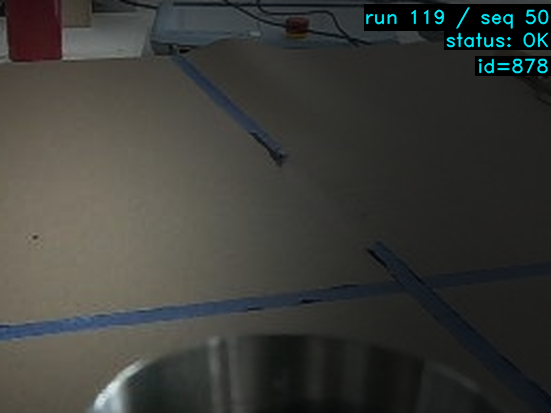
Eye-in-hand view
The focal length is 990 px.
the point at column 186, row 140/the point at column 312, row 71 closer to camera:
point at column 186, row 140
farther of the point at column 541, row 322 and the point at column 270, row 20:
point at column 270, row 20
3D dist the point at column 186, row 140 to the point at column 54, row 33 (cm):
61
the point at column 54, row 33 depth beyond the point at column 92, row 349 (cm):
77
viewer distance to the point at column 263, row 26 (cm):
121
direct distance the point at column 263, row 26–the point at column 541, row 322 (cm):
87
